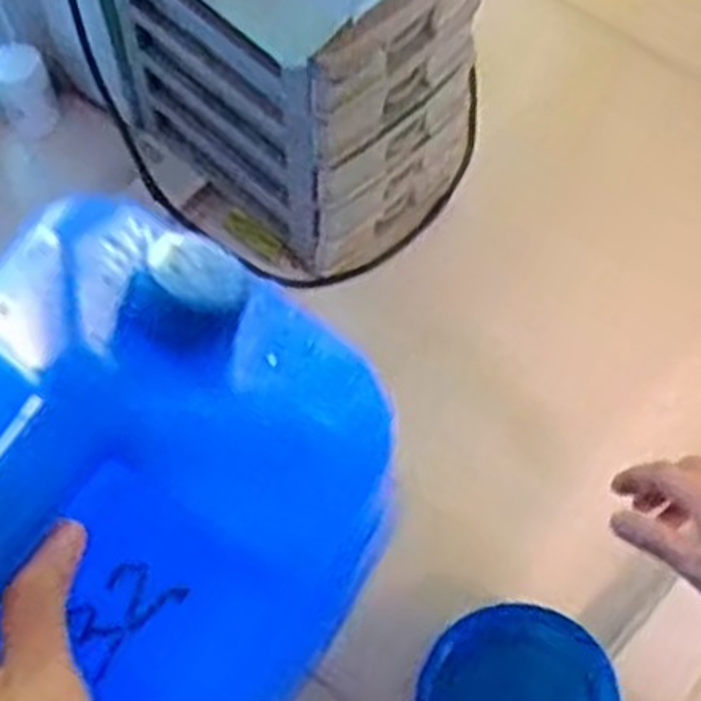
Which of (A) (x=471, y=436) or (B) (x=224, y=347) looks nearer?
(B) (x=224, y=347)

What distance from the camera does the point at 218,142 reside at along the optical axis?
862mm

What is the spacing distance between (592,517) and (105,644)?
0.56 metres

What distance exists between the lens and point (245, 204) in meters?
0.91

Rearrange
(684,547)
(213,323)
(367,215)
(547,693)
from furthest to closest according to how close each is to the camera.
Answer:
(367,215) → (547,693) → (684,547) → (213,323)

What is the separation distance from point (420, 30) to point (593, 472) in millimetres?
378

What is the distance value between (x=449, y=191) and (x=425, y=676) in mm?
392

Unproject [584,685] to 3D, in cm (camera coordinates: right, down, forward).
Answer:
(14.8, 21.2, 72.7)

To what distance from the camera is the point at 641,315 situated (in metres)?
0.92

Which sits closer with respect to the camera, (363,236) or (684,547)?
(684,547)

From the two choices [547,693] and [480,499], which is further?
[480,499]

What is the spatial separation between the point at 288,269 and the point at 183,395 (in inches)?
21.15

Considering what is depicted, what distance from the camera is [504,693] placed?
73.0 centimetres

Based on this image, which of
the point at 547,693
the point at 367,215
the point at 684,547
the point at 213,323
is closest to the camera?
the point at 213,323

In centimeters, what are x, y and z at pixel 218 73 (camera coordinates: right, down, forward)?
(-9.4, -19.7, 78.4)

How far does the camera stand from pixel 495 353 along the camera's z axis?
0.91 m

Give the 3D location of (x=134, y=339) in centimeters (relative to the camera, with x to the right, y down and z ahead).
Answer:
(-6.8, -0.4, 35.2)

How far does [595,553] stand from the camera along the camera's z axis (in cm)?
85.5

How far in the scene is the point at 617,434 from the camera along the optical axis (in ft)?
2.94

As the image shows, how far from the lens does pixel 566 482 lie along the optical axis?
88.4 centimetres

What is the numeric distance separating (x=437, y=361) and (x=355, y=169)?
0.20 meters

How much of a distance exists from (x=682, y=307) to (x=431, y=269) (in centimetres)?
20.6

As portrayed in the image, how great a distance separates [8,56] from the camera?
0.92 meters
